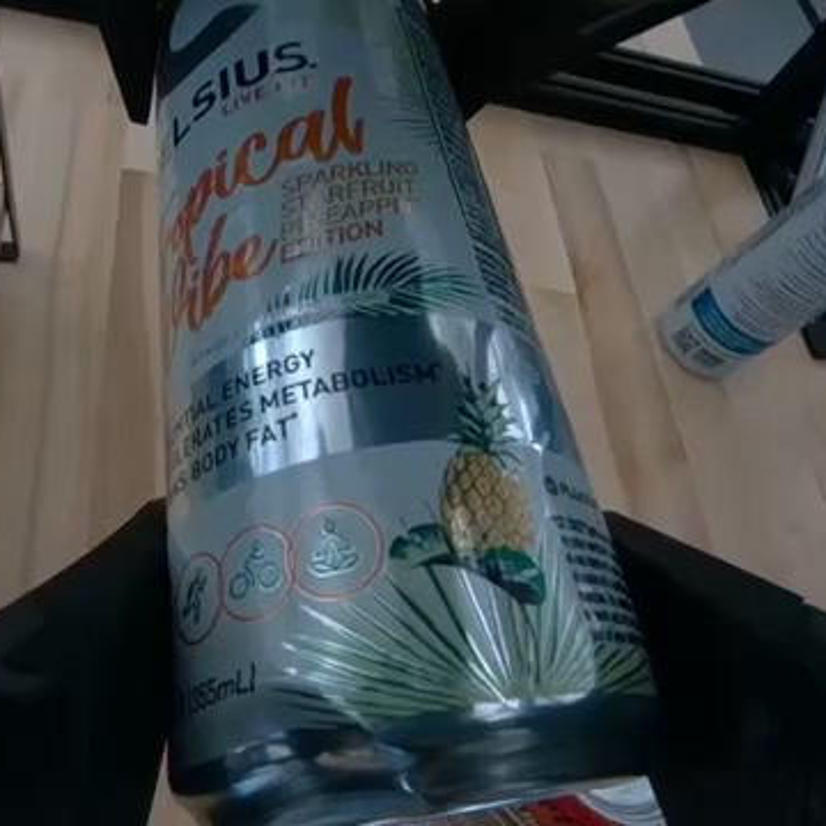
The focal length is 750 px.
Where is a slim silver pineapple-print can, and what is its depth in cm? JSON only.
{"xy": [416, 680], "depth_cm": 6.9}
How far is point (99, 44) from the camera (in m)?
0.440
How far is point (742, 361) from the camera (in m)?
0.432
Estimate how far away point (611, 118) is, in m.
0.543
